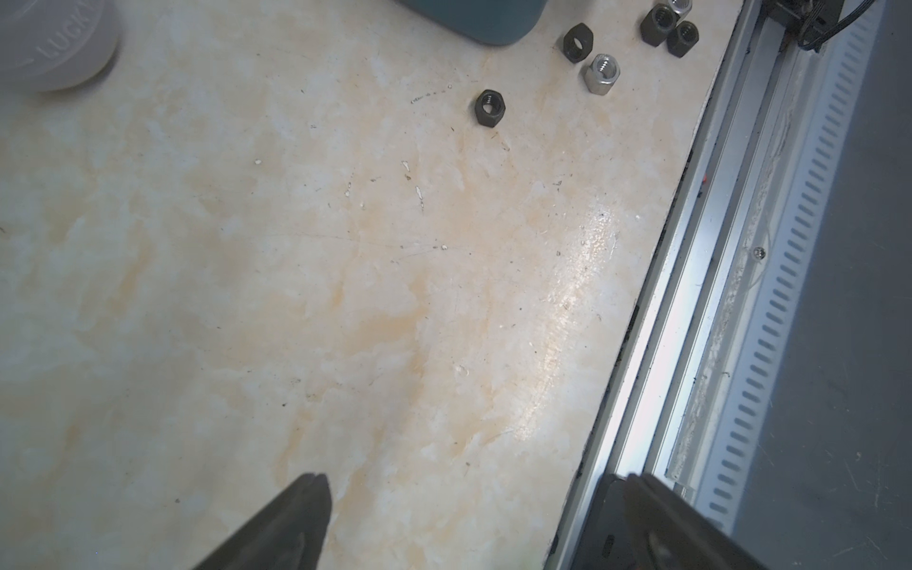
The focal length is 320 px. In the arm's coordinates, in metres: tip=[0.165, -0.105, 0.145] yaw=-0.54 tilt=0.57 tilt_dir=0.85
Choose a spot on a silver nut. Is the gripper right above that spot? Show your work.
Silver nut: at (603, 74)
Going straight down, the gripper lands at: (444, 396)
Gap right in the picture ≈ 0.131 m
Gap up in the picture ≈ 0.242 m
Picture right, in the arm's axes = (cos(yaw), sin(yaw)) = (cos(-0.54), sin(-0.54)) = (0.858, -0.514)
Picture up, in the arm's axes = (-sin(yaw), cos(yaw)) = (0.514, 0.858)
Move = gap right × picture right + gap up × picture up = 0.131 × (0.858, -0.514) + 0.242 × (0.514, 0.858) = (0.237, 0.140) m
Target = tip + move = (0.165, -0.105) + (0.237, 0.140) = (0.402, 0.035) m
Length of the move = √(0.237² + 0.140²) = 0.275 m
Lined up (within 0.02 m)? 0.275 ≥ 0.02, so no
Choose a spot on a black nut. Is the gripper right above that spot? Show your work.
Black nut: at (489, 115)
Going straight down, the gripper lands at: (444, 396)
Gap right in the picture ≈ 0.033 m
Gap up in the picture ≈ 0.192 m
Picture right, in the arm's axes = (cos(yaw), sin(yaw)) = (cos(-0.54), sin(-0.54)) = (0.858, -0.514)
Picture up, in the arm's axes = (-sin(yaw), cos(yaw)) = (0.514, 0.858)
Move = gap right × picture right + gap up × picture up = 0.033 × (0.858, -0.514) + 0.192 × (0.514, 0.858) = (0.127, 0.148) m
Target = tip + move = (0.165, -0.105) + (0.127, 0.148) = (0.292, 0.043) m
Length of the move = √(0.127² + 0.148²) = 0.195 m
Lined up (within 0.02 m)? 0.195 ≥ 0.02, so no
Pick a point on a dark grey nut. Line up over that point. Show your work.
Dark grey nut: at (685, 34)
Going straight down, the gripper lands at: (444, 396)
Gap right in the picture ≈ 0.205 m
Gap up in the picture ≈ 0.280 m
Picture right, in the arm's axes = (cos(yaw), sin(yaw)) = (cos(-0.54), sin(-0.54)) = (0.858, -0.514)
Picture up, in the arm's axes = (-sin(yaw), cos(yaw)) = (0.514, 0.858)
Move = gap right × picture right + gap up × picture up = 0.205 × (0.858, -0.514) + 0.280 × (0.514, 0.858) = (0.320, 0.135) m
Target = tip + move = (0.165, -0.105) + (0.320, 0.135) = (0.485, 0.030) m
Length of the move = √(0.320² + 0.135²) = 0.347 m
Lined up already (within 0.02 m)? 0.347 ≥ 0.02, so no
